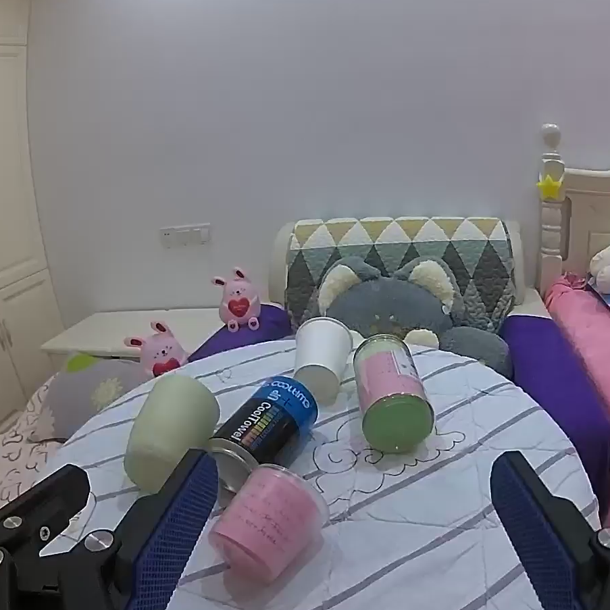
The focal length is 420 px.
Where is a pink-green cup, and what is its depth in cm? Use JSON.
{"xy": [394, 402], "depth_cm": 35.5}
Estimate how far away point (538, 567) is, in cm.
7.9
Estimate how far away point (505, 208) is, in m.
1.184
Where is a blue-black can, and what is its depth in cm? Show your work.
Position in the image: (269, 425)
Edges: (238, 411), (289, 461)
Span in pixels = sqrt((289 - 238)**2 + (461 - 411)**2) = 71 px
True span ~ 6.2 cm
Depth = focal length * true span / span in pixels = 420 * 6.2 / 71 = 36.7 cm
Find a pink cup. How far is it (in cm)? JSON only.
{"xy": [270, 523], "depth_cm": 24.8}
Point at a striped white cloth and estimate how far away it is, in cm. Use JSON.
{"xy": [394, 594], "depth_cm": 23.6}
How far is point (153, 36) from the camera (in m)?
1.114
